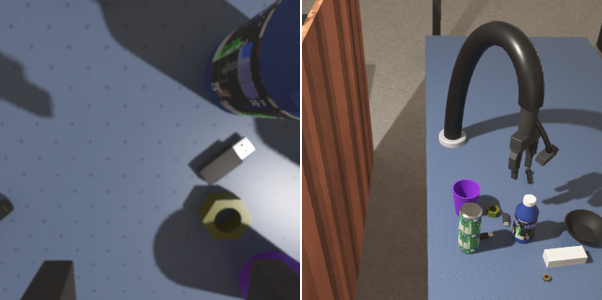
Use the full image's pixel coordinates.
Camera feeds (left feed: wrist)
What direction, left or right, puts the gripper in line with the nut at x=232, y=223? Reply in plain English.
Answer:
The nut at x=232, y=223 lies to the gripper's right.
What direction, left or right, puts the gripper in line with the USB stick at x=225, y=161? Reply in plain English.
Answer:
The USB stick at x=225, y=161 lies to the gripper's right.
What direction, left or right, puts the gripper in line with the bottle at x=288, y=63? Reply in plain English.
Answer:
The bottle at x=288, y=63 lies to the gripper's right.
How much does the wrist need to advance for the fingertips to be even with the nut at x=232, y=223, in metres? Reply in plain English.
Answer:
The approach-axis offset between the TCP and the nut at x=232, y=223 is 0.119 metres.
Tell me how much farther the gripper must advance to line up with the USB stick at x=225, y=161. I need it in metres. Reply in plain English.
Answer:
The forward distance from the fingertips along the tool axis to the USB stick at x=225, y=161 is 0.118 metres.
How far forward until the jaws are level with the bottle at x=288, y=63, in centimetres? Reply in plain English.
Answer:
The fingertips would come level with the bottle at x=288, y=63 after a forward move of 3.3 centimetres.
